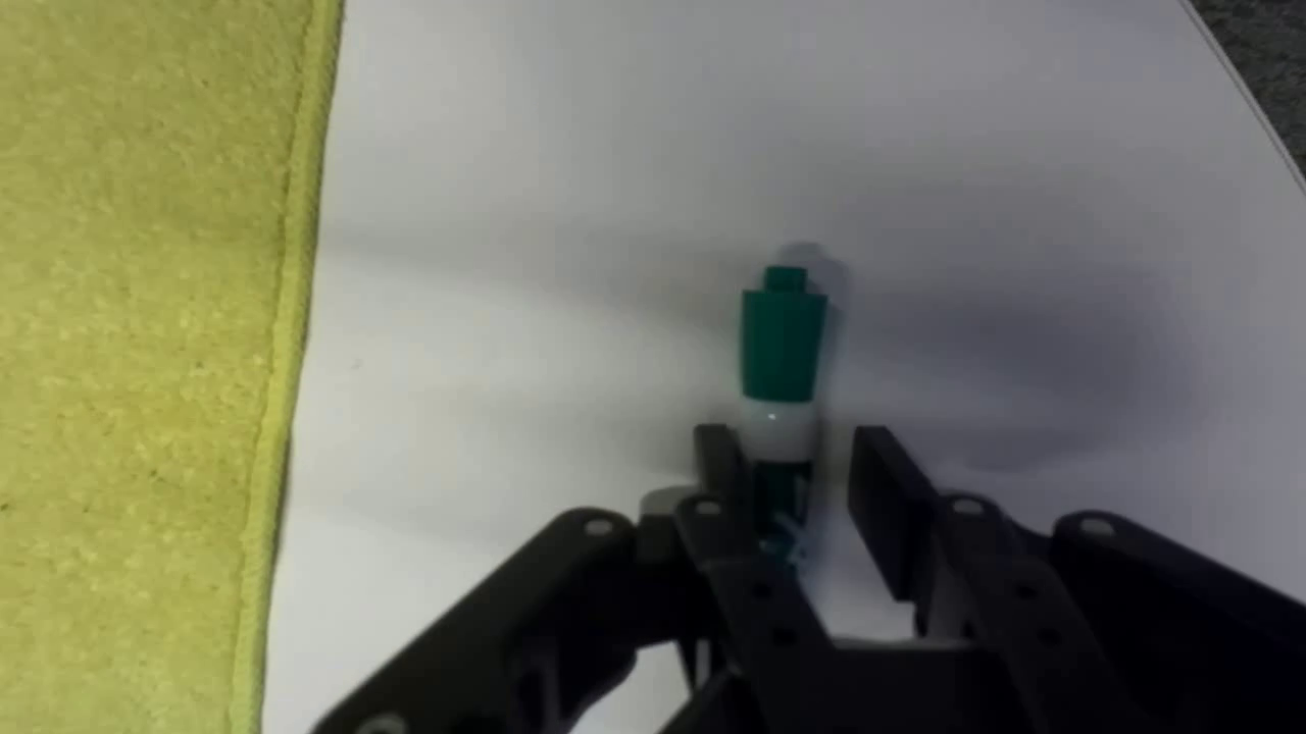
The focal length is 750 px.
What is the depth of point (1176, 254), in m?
0.170
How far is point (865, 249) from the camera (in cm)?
17.1
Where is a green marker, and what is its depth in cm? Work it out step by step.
Pixel: (782, 324)
Endpoints: (741, 412), (817, 416)
Apparent size = √((817 - 741)² + (416 - 412)²) = 76 px
Real size ≈ 1.7 cm
Distance from the camera = focal length · real size / apparent size = 750 · 1.7 / 76 = 16.8 cm
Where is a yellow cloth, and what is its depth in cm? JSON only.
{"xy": [165, 93], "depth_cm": 16.9}
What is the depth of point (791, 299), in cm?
15.6
